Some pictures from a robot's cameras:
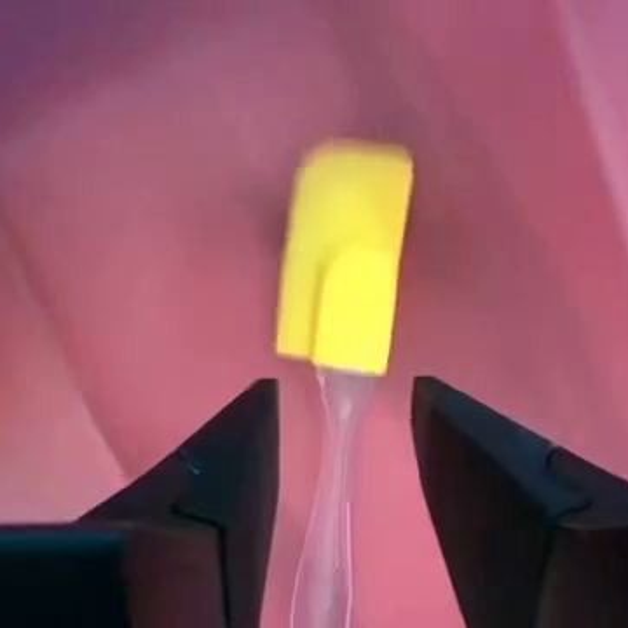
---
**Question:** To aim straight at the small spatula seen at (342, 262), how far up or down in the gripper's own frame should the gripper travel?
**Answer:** Offset is 16 millimetres up.

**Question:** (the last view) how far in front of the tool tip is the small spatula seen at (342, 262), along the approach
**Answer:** 44 millimetres along the approach axis.

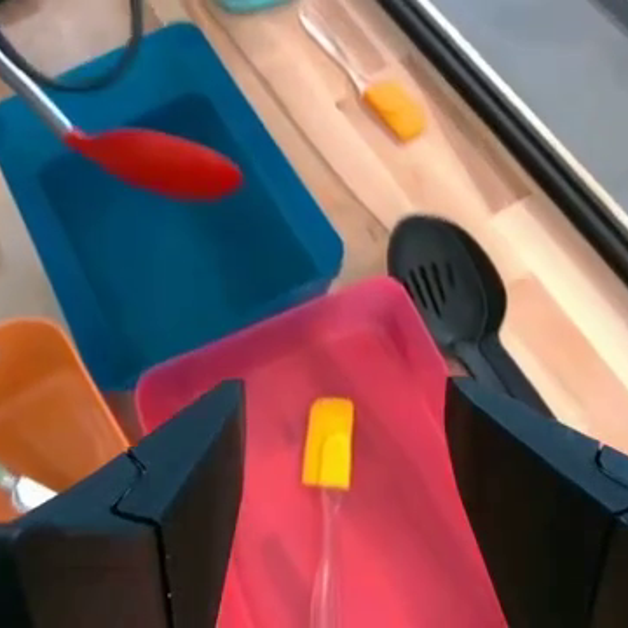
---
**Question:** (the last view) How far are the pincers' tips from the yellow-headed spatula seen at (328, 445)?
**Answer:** The fingertips are 289 millimetres from the yellow-headed spatula seen at (328, 445).

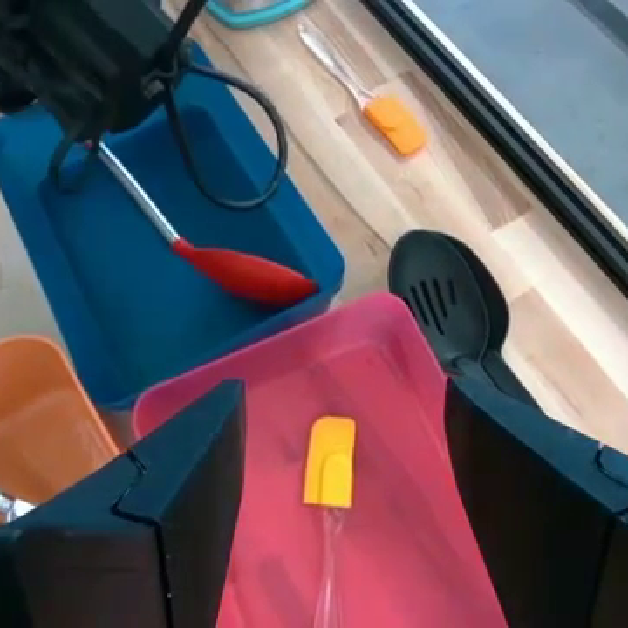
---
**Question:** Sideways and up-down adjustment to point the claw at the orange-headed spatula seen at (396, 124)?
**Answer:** 70 millimetres to the right and 32 millimetres up.

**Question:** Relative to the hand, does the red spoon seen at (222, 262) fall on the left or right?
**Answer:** Left, no doubt.

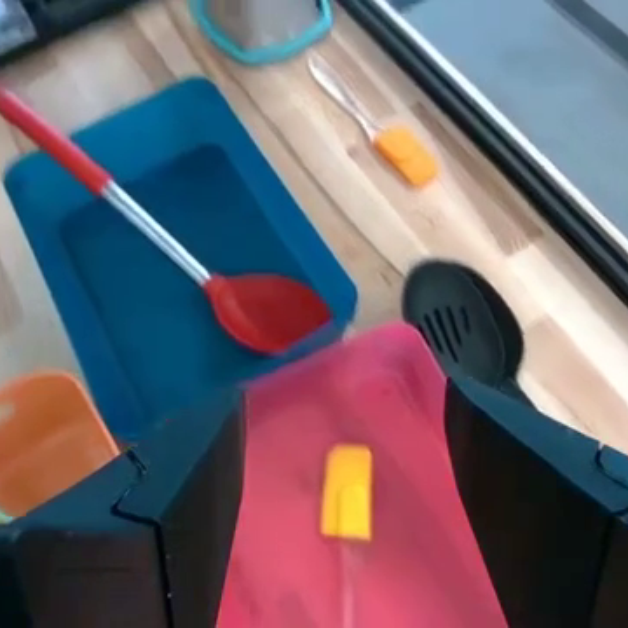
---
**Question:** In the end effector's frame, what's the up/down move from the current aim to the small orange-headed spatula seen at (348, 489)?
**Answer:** Estimate: 194 millimetres down.

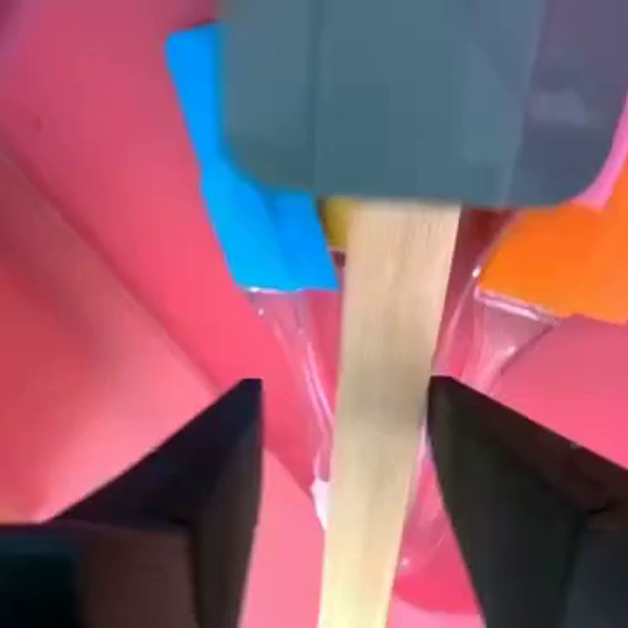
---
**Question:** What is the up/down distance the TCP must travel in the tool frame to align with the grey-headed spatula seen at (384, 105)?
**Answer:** The grey-headed spatula seen at (384, 105) is 54 millimetres up.

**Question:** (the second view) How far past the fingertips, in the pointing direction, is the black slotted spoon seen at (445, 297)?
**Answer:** About 300 millimetres.

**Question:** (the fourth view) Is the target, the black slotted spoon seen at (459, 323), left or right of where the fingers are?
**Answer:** I'm going with right.

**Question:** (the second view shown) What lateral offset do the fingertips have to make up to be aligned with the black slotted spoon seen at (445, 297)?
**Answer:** Maybe 95 millimetres to the right.

